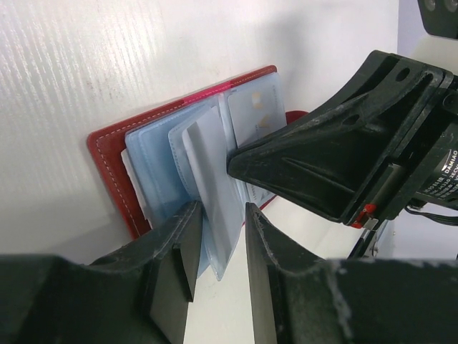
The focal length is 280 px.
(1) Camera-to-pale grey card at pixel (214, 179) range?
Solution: 166 mm
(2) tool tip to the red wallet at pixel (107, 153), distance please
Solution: 61 mm
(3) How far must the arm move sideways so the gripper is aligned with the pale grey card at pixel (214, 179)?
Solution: left by 4 mm
